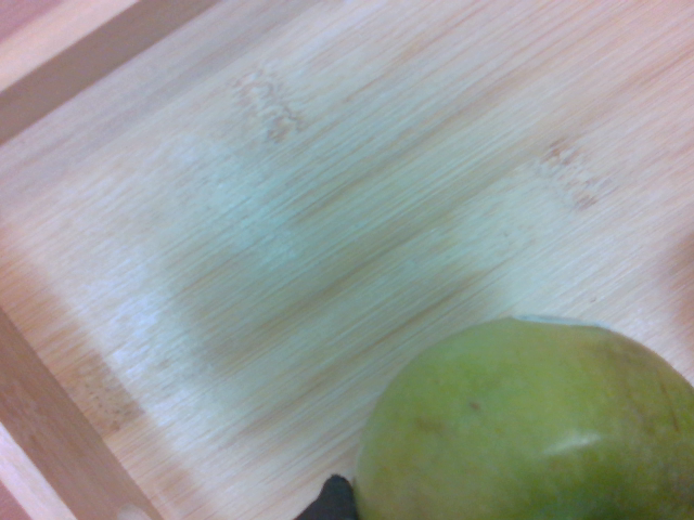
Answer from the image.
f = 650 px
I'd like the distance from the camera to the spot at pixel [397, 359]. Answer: 17.8 centimetres
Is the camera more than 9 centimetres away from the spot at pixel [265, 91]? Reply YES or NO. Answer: YES
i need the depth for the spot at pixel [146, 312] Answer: 17.1 centimetres
